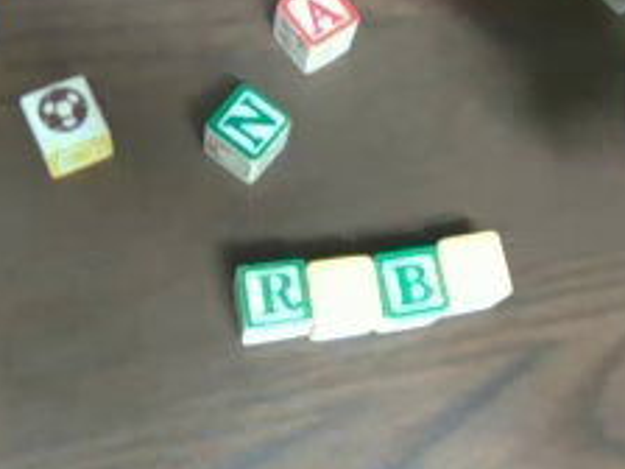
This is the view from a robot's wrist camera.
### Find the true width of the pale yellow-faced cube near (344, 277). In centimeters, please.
3.0

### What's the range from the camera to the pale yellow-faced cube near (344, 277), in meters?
0.395

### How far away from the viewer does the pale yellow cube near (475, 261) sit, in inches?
16.2

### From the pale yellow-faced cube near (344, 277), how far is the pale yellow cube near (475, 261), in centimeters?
6.1

